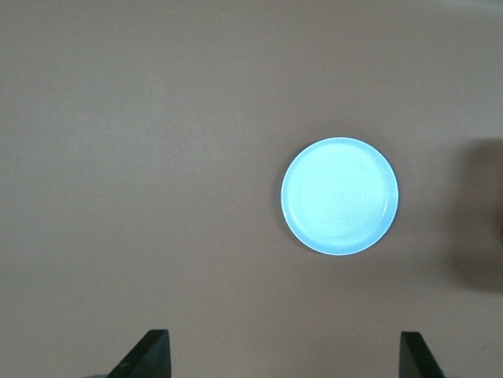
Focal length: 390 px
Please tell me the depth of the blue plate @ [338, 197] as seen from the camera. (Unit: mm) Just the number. 628
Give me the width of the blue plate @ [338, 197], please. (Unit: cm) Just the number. 18.8
